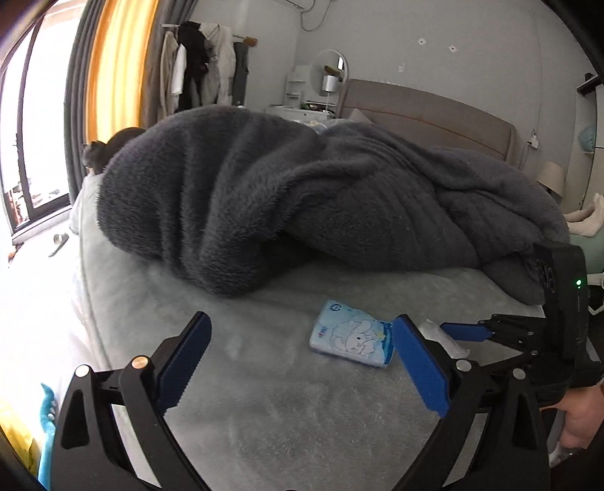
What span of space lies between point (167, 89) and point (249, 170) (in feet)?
5.099

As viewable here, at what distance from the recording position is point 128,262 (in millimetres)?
255

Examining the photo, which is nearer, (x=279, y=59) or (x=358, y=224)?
(x=358, y=224)

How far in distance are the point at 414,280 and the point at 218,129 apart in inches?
12.93

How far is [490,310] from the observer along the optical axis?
25.4cm

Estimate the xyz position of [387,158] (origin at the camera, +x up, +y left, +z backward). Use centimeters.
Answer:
(16.3, -15.5, -37.1)

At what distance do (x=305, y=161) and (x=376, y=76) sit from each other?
7.183ft

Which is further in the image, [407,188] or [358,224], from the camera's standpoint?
[407,188]

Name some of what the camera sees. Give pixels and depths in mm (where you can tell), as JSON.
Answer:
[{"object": "blue-and-white tissue pack", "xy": [353, 343], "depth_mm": 187}, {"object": "big dark fleece blanket", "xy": [302, 196], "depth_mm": 197}, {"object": "blue toy", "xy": [47, 408]}, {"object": "cat", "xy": [113, 147], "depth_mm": 588}, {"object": "grey bed sheet", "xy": [264, 397], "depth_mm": 146}, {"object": "wrapper", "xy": [442, 334], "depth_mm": 183}]

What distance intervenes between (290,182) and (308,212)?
3.4 centimetres

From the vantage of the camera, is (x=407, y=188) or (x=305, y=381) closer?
(x=305, y=381)

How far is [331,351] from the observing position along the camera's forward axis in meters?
0.185

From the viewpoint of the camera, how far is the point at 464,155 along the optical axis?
351 millimetres

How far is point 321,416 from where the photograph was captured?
0.449 ft

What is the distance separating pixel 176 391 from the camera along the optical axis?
2.63 inches

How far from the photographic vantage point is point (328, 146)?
1.055 feet

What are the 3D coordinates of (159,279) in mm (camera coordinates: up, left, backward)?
(-35, 170, -241)

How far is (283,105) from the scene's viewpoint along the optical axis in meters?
2.165
